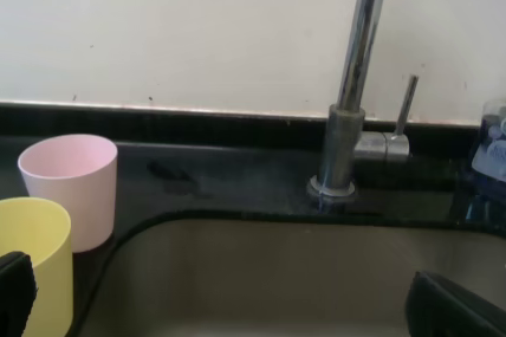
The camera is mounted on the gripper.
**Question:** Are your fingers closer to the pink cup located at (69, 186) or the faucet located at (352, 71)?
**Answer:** The pink cup

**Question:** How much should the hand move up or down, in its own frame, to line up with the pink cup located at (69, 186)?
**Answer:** Down 3.5 inches

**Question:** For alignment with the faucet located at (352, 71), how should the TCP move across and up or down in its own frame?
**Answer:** Right 4.9 inches; down 1.5 inches

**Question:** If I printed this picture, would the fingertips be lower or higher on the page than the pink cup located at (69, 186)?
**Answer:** Lower

